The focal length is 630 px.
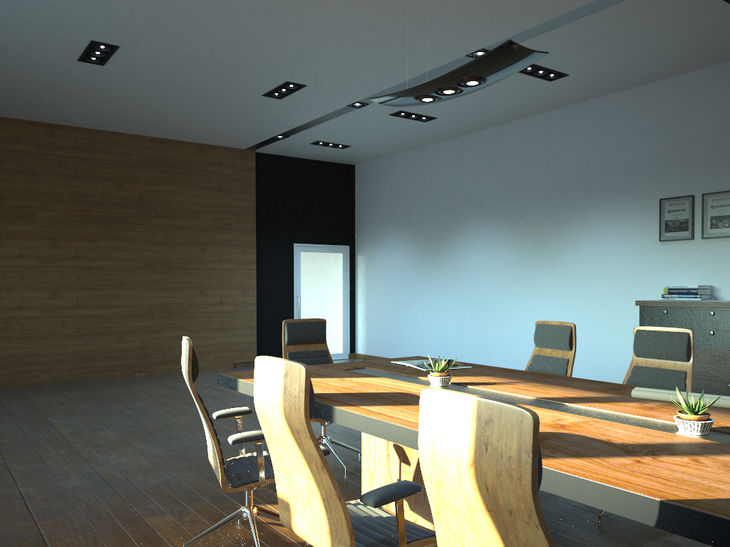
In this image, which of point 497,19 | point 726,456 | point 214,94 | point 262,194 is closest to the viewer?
point 726,456

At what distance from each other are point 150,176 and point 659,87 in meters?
7.17

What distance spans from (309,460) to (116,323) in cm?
811

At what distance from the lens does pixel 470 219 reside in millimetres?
9604

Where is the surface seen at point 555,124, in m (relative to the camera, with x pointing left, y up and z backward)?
(-2.51, 2.34, -8.30)

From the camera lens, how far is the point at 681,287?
21.8 ft

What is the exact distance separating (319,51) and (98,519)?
467cm

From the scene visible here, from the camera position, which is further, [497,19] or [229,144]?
[229,144]

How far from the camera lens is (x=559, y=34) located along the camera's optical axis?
5.84m

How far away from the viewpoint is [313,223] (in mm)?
11597

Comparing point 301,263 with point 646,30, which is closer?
point 646,30

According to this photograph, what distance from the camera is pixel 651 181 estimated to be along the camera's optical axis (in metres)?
7.24

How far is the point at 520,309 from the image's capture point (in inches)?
348

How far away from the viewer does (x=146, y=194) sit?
32.0ft

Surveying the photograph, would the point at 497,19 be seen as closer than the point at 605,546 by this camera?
No

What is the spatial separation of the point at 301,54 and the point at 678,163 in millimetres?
4253

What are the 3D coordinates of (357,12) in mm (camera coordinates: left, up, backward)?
(64, 2466, -5362)

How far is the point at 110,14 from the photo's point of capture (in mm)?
5392

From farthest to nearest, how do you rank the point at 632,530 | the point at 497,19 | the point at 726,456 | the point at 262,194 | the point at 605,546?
the point at 262,194, the point at 497,19, the point at 632,530, the point at 605,546, the point at 726,456

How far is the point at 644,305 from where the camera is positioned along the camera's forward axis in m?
6.52

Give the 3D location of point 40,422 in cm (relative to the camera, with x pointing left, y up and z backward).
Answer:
(331, -123, -645)

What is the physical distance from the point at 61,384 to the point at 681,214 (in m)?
8.30

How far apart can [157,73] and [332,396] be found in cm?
507
